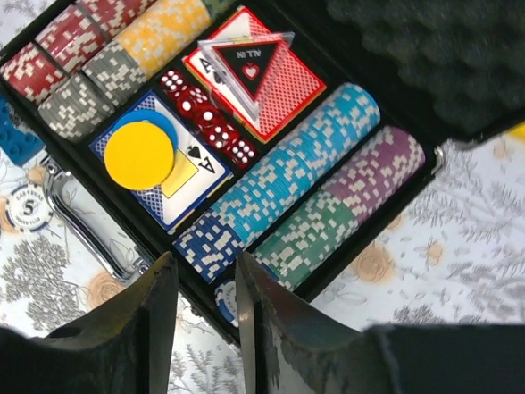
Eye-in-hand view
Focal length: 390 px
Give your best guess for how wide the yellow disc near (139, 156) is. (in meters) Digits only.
0.050
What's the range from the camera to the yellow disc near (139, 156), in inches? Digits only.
10.9
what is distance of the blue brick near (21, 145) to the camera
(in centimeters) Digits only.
31.1
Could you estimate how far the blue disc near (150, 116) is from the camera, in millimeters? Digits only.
287
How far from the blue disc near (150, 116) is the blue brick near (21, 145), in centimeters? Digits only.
11.2
